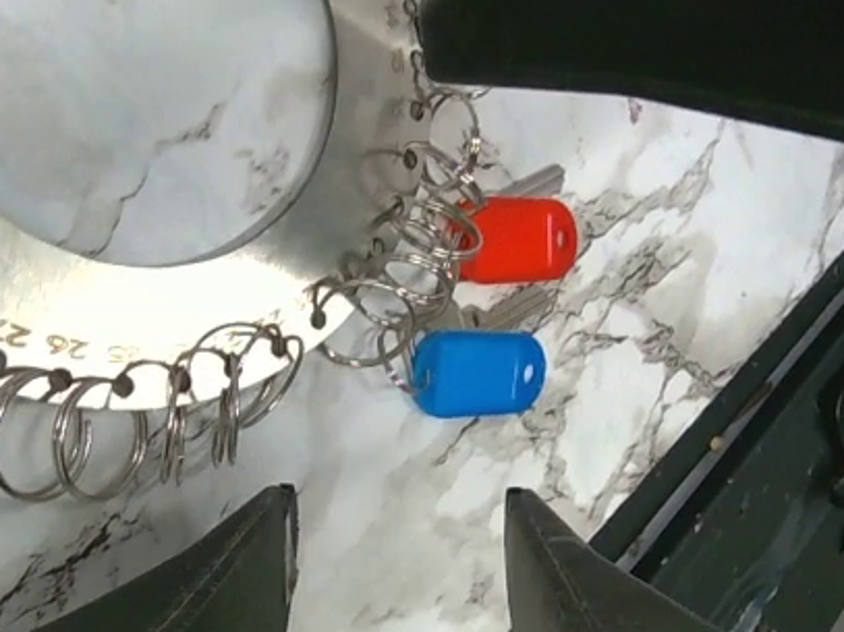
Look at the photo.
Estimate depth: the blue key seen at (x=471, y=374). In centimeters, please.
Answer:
20.9 cm
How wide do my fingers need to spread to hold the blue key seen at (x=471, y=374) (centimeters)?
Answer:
2.1 cm
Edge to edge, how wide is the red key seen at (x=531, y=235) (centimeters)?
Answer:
2.2 cm
